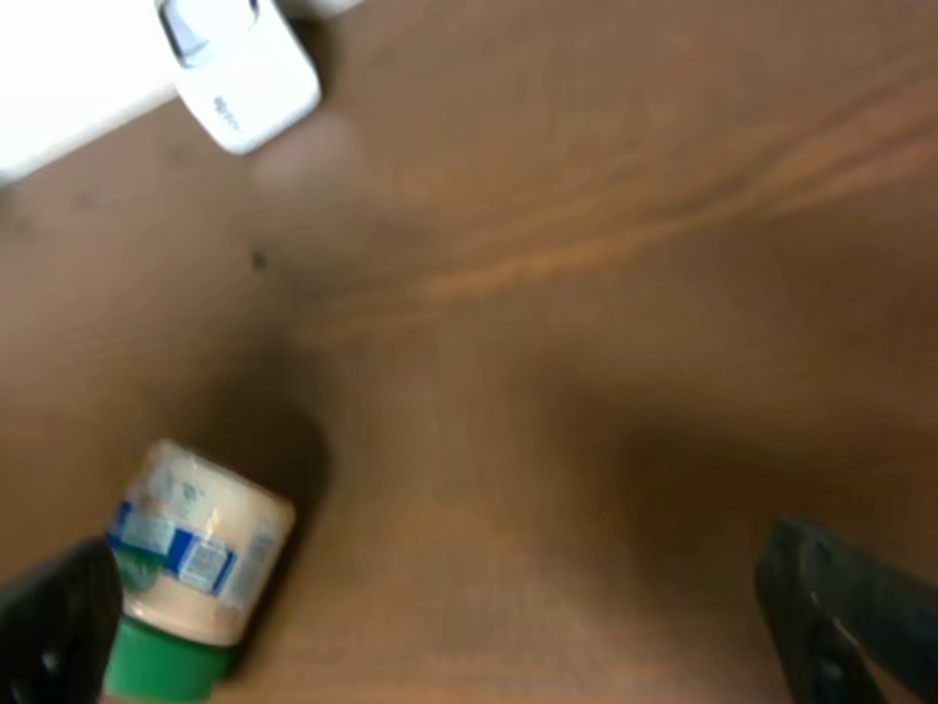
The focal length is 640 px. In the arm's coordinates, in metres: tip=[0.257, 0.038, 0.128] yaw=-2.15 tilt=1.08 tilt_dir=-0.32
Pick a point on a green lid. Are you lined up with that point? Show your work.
Green lid: pixel (167, 667)
Spot straight below the gripper: (609, 682)
Gap right in the picture: about -0.141 m
Gap up in the picture: about 0.006 m
Picture right, in the arm's axes = (cos(yaw), sin(yaw)) = (cos(-2.15), sin(-2.15)) = (-0.547, -0.837)
Picture up, in the arm's axes = (-sin(yaw), cos(yaw)) = (0.837, -0.547)
Move = gap right * picture right + gap up * picture up = -0.141 * (-0.547, -0.837) + 0.006 * (0.837, -0.547) = (0.082, 0.115) m
Goal = tip + move = (0.257, 0.038) + (0.082, 0.115) = (0.339, 0.153) m
Distance to move = sqrt(0.082^2 + 0.115^2) = 0.141 m
Lined up (within 0.02 m)? 0.141 >= 0.02, so no
